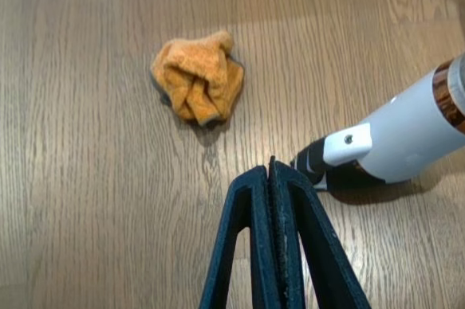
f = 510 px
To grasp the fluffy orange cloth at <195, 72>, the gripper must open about 4.1 inches.
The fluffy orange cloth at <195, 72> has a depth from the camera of 24.2 inches.
